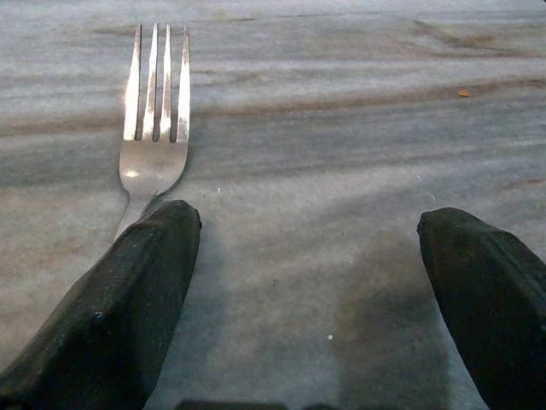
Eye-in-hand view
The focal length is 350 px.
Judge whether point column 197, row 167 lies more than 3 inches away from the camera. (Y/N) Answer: Y
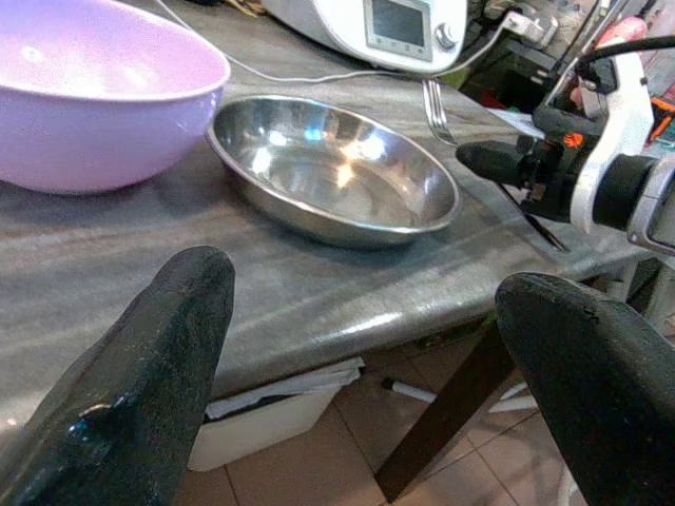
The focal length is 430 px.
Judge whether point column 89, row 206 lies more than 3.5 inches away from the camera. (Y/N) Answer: Y
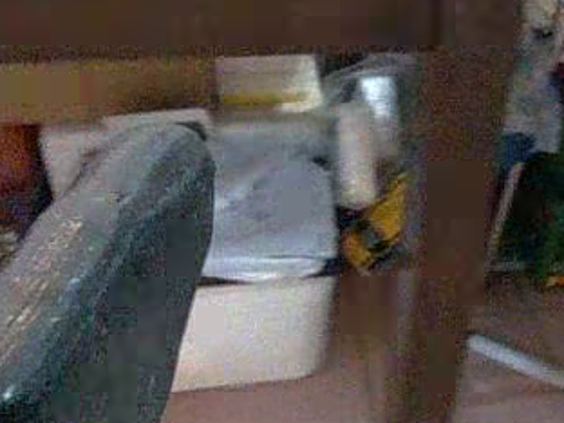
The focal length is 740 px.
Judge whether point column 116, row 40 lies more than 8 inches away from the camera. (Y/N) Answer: Y
